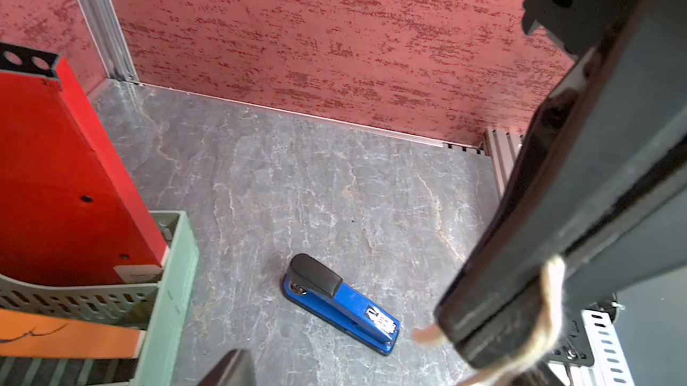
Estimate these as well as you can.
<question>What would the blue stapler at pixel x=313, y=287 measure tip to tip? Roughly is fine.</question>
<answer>15 centimeters</answer>
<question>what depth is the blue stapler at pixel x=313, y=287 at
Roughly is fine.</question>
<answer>41 centimeters</answer>
